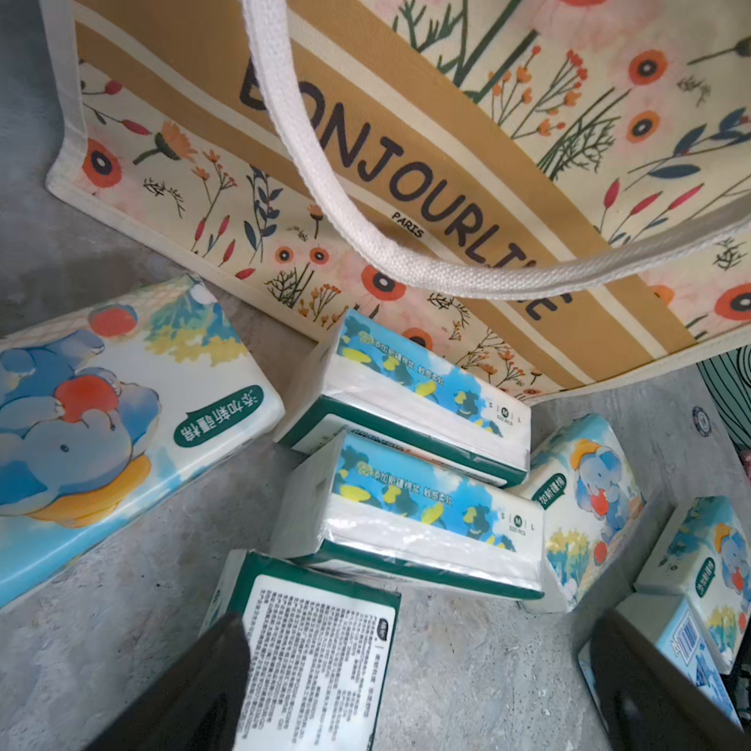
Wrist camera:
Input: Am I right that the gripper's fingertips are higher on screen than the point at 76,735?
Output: Yes.
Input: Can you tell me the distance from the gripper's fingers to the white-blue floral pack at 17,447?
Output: 17.6cm.
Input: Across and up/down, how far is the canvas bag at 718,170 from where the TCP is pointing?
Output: 12.8cm right and 8.3cm up.
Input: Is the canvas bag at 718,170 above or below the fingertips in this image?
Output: Above.
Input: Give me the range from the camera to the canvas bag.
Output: 18.1cm.
